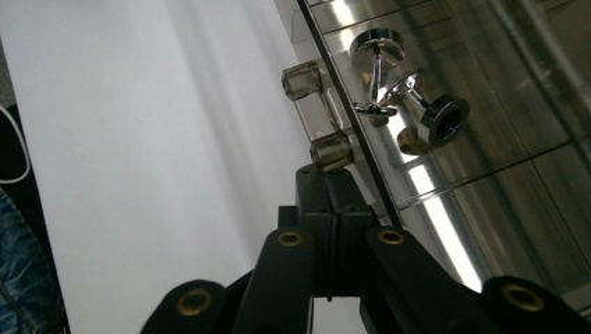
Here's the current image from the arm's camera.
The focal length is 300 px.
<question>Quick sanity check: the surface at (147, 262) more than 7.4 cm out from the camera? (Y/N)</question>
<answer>Y</answer>
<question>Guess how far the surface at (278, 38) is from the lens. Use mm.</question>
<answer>The depth is 196 mm.</answer>
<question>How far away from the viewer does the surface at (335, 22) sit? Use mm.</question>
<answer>Depth: 192 mm.</answer>
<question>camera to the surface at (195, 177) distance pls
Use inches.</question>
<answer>Somewhere near 6.9 in.</answer>
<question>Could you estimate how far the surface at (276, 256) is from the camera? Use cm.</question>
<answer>Looks like 6.6 cm.</answer>
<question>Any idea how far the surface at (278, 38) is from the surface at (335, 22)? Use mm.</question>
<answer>Around 38 mm, point to point.</answer>
